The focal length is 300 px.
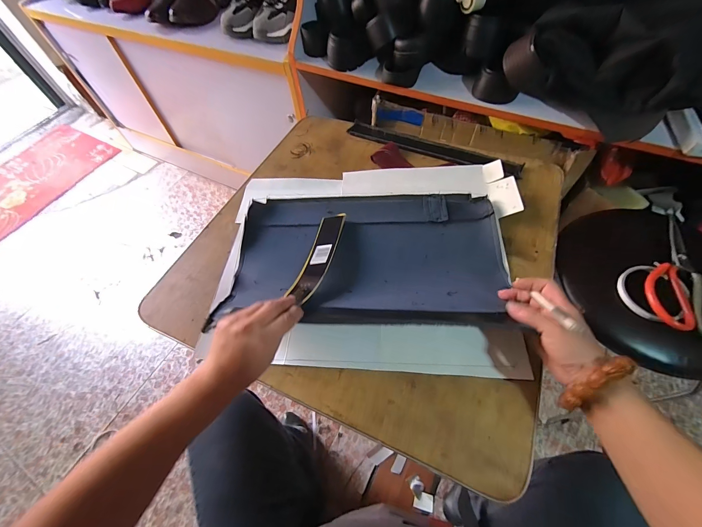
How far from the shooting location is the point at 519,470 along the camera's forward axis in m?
0.343

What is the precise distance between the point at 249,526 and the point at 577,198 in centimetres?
82.9

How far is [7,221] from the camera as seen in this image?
56.50 inches

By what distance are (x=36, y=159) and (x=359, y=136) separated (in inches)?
78.24

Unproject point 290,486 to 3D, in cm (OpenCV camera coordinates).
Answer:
(-9.2, 34.1, 46.1)

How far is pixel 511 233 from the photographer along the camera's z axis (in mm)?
531

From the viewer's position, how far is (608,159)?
58.7 centimetres

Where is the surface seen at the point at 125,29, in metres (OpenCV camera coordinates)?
(-0.761, -0.792, 1.020)

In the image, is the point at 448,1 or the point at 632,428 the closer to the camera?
the point at 632,428

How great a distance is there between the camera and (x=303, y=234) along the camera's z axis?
0.546 meters

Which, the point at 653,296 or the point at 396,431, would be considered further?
the point at 653,296

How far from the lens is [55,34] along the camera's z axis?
114.1 cm

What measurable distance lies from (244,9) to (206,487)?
1.038 metres

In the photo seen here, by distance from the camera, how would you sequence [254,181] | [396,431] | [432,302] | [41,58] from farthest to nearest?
[41,58], [254,181], [432,302], [396,431]

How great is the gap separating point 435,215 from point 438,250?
73mm

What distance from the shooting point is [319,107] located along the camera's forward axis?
0.851 metres

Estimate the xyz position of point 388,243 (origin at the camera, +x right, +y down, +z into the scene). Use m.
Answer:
(0.065, -0.035, 0.527)

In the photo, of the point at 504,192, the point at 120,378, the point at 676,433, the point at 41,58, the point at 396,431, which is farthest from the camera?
the point at 41,58

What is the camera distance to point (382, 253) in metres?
0.513

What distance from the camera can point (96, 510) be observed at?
238 millimetres

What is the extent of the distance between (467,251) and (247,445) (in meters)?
0.461

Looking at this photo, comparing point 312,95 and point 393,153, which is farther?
point 312,95

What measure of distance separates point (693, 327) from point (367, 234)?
0.462 m
